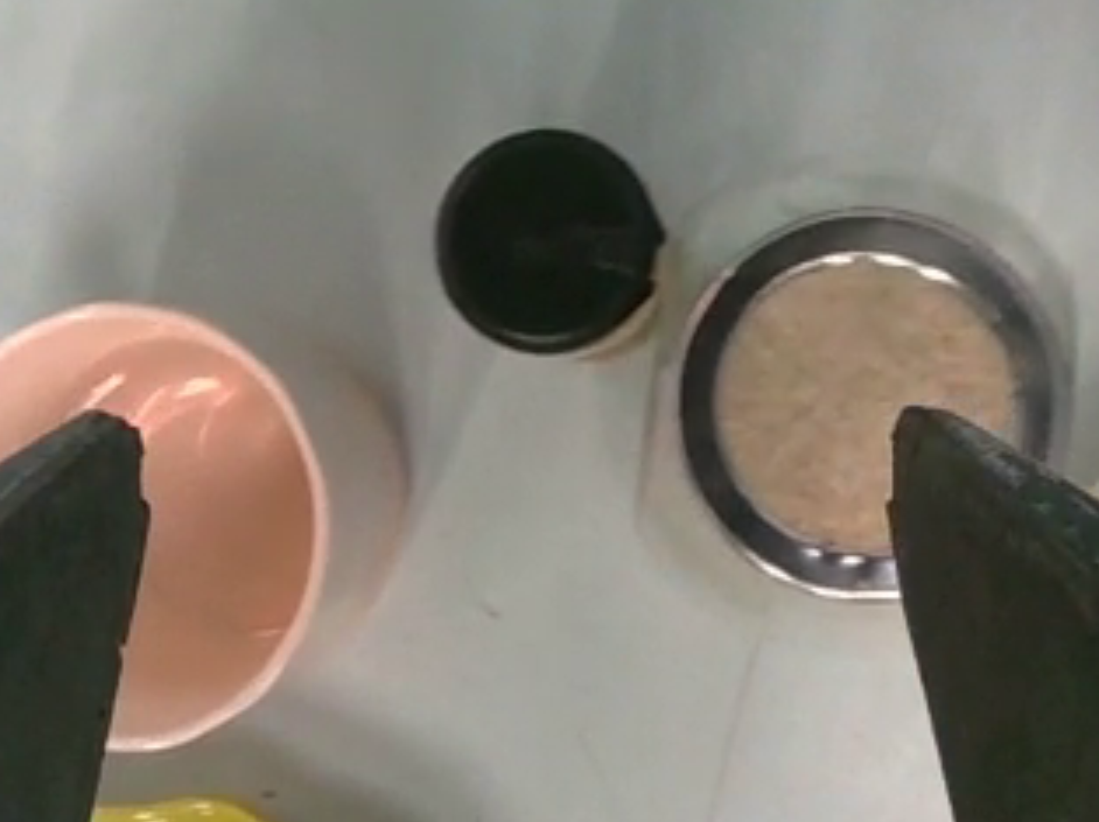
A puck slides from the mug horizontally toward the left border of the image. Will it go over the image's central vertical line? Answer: No.
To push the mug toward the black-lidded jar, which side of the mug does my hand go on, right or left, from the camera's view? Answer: Left.
